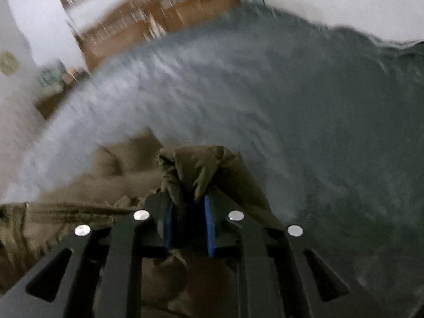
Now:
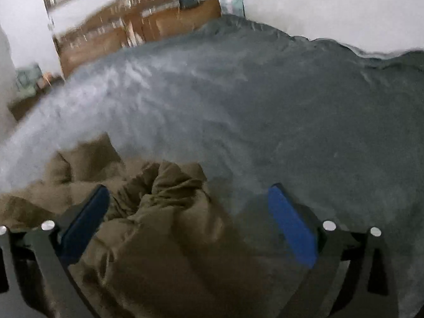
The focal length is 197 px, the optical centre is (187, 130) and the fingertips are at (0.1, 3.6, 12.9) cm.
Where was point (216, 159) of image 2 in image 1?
[251, 147]
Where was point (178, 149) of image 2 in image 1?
[216, 139]
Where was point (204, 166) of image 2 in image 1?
[240, 153]
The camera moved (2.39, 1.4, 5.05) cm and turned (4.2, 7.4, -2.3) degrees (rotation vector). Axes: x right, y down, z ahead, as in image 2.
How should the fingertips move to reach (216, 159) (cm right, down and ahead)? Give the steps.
Same point in image 1: (251, 147)
Lens distortion: small
Corrected for the turn = (251, 147) rotated by (-4.2, -7.4, 2.3) degrees = (223, 163)
Shift in x = 223 - 216 = 7 px, too small to triangulate
Depth by eye ≈ 33.6 cm
Right of the camera ≈ 5.1 cm
Down from the camera ≈ 5.2 cm
Offset = (right, down, depth) - fingertips = (5.1, 5.2, 33.6) - (0.1, 3.6, 12.9) = (5.0, 1.6, 20.7) cm
Would the fingertips close on that exact spot? no
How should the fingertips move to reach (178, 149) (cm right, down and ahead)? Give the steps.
Same point in image 1: (216, 139)
Lens distortion: small
Corrected for the turn = (216, 139) rotated by (-4.2, -7.4, 2.3) degrees = (190, 154)
Shift in x = 190 - 178 = 12 px
Pixels from centre = 190 - 187 = 3 px
Depth = (focal length · move right - pixels from centre · move ahead) / shift = (197 · 2.39 - 3 · 5.05) / 12 = (470.83 - 15.15) / 12 = 455.68 / 12 = 38.0 cm
Right of the camera = (x - centre x) · depth / focal length = (178 - 187) · 38.0 / 197 = -1.7 cm
Down from the camera = (y - centre y) · depth / focal length = (149 - 130) · 38.0 / 197 = 3.7 cm
Offset = (right, down, depth) - fingertips = (-1.7, 3.7, 38.0) - (0.1, 3.6, 12.9) = (-1.8, 0.1, 25.1) cm
Would the fingertips close on that exact spot? no
